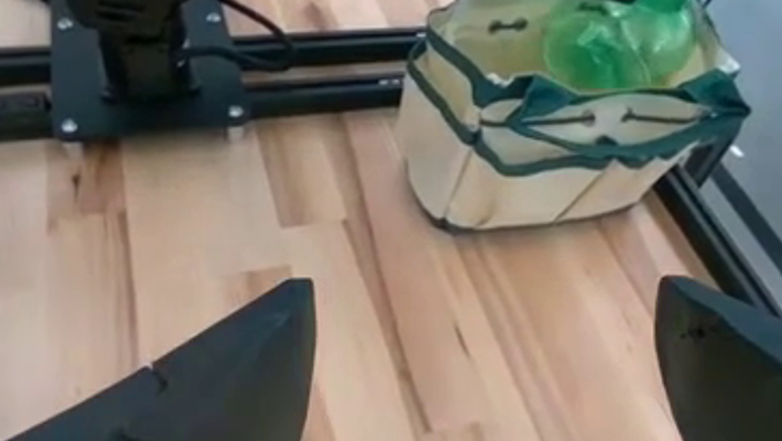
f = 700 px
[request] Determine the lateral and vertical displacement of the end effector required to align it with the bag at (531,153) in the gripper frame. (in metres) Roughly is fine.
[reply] right: 0.05 m and down: 0.07 m
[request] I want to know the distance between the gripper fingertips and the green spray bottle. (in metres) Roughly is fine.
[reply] approximately 0.33 m
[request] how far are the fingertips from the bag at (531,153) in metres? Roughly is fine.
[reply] approximately 0.30 m
